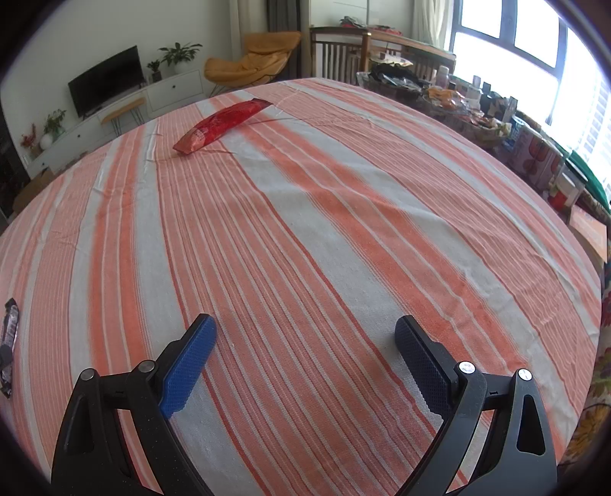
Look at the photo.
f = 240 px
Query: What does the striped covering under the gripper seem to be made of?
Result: Woven fabric
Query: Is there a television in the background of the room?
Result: Yes, there is.
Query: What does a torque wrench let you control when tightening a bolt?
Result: It lets you control how much twisting force is applied to the bolt.
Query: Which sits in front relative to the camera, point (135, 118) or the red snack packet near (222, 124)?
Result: The red snack packet near (222, 124)
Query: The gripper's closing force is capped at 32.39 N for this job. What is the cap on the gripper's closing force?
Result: The closing force is capped at 32.39 N.
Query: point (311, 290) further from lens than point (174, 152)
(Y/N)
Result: N
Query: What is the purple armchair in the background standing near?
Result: The armchair is tan or mustard, not purple; it's near the white cabinet.
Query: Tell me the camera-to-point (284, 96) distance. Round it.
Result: Approximately 35 centimetres
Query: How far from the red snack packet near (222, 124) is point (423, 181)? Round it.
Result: Approximately 22 centimetres
